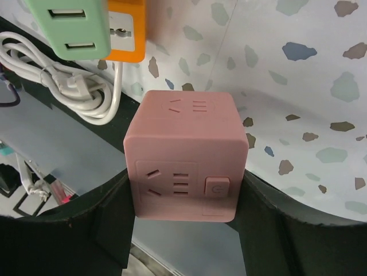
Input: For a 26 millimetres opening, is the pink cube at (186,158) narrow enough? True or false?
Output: false
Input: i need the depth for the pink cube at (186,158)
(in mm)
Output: 108 millimetres
